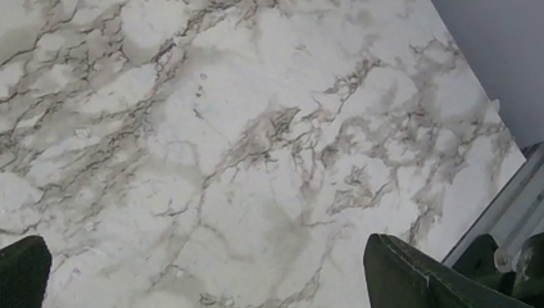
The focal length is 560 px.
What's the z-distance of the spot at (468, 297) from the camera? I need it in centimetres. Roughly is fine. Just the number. 10
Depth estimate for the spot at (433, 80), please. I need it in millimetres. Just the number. 664
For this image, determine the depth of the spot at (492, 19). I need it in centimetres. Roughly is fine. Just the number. 73
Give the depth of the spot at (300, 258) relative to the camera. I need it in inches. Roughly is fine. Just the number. 19
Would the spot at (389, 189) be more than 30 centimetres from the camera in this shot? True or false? True.
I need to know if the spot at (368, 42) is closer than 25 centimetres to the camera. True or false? False.
